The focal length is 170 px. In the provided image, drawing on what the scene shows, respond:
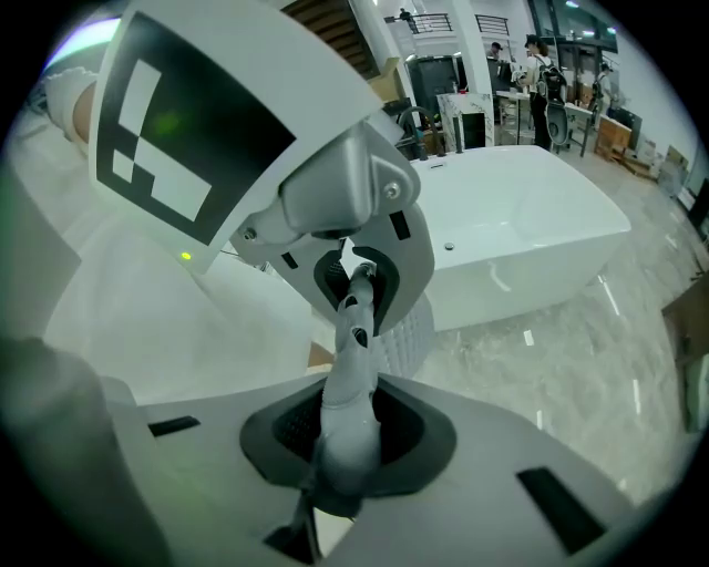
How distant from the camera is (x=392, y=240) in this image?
100 mm

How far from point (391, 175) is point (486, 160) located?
99.8cm

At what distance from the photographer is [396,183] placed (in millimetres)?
75

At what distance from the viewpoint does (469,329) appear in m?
0.784

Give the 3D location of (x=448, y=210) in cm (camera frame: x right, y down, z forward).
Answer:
(53.9, -45.2, 85.1)

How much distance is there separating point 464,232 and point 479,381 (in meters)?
0.824

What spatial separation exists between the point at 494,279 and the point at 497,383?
1.886ft

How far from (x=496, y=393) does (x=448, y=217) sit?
97.7 cm

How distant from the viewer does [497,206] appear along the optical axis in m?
0.743

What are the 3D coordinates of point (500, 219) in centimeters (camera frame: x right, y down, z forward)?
(87.1, -41.4, 78.0)

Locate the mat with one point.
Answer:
(412, 331)

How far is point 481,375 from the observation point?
651 millimetres

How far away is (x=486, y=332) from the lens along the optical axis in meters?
0.735

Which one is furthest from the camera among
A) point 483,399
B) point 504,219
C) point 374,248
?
point 504,219

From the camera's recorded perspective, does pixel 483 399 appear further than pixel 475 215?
No

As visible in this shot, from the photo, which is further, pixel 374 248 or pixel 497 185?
pixel 497 185

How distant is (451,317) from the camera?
2.281 feet

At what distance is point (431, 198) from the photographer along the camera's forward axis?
814mm
